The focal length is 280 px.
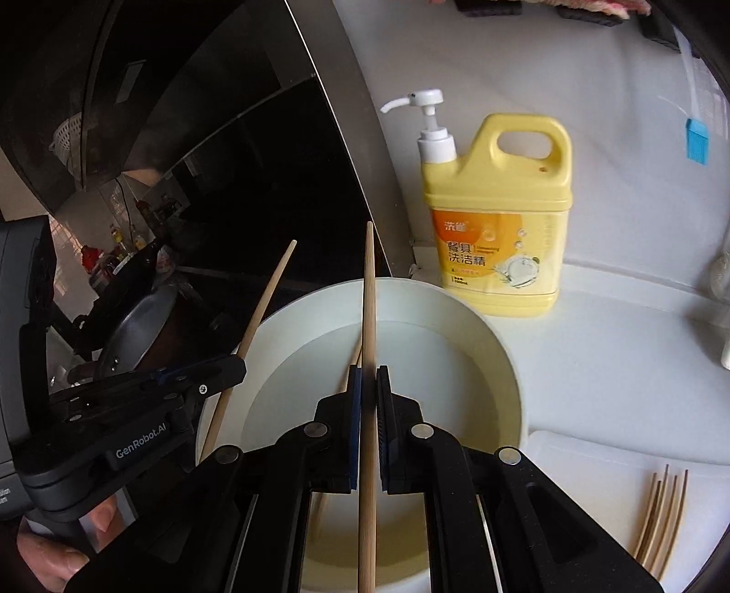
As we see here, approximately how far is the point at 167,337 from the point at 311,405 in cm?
17.6

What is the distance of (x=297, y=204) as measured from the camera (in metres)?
0.328

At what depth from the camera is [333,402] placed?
96 mm

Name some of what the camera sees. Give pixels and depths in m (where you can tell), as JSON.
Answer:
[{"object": "white counter", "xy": [616, 347]}, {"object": "white cutting board", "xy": [593, 470]}, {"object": "yellow dish-soap bottle", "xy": [502, 219], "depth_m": 0.210}]

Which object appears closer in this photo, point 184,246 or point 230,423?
point 230,423

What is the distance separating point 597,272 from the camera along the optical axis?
0.256 m

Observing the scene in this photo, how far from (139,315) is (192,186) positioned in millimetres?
255

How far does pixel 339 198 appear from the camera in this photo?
0.292 metres

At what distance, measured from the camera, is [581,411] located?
0.640ft

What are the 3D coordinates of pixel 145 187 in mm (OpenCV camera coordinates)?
(-593, -333, 522)

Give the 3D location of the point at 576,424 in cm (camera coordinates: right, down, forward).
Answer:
(19.3, 10.4, 19.0)

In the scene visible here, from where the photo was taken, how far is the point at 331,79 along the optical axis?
19.8 centimetres

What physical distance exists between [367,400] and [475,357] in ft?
0.543

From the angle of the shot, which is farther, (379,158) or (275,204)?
(275,204)

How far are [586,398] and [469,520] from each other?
0.250 meters

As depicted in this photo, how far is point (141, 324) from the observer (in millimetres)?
326

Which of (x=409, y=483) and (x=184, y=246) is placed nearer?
(x=409, y=483)

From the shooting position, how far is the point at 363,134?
10.09 inches
